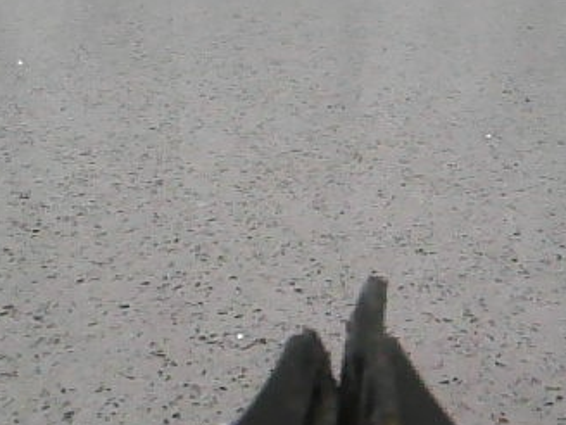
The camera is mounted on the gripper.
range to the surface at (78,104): 42.1 cm
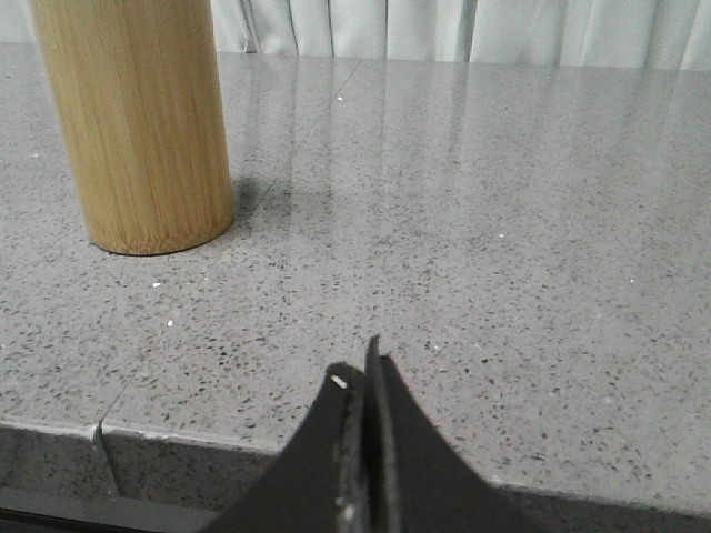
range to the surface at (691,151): 42.9 cm
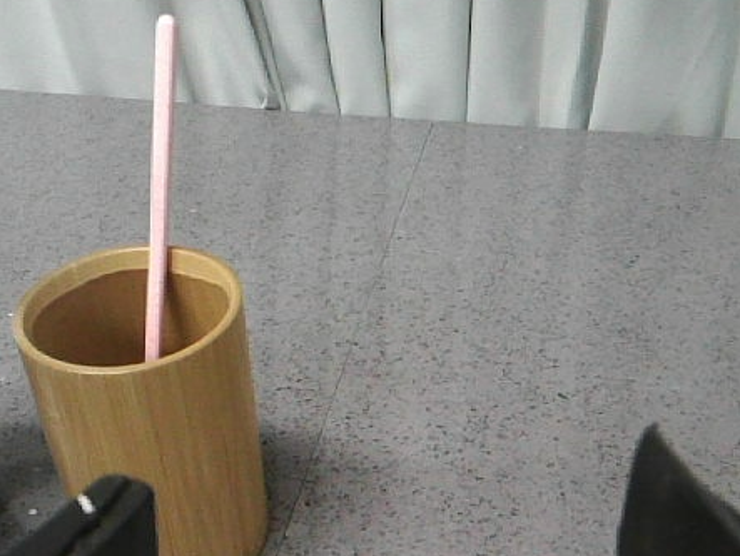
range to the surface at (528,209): 62.0 cm
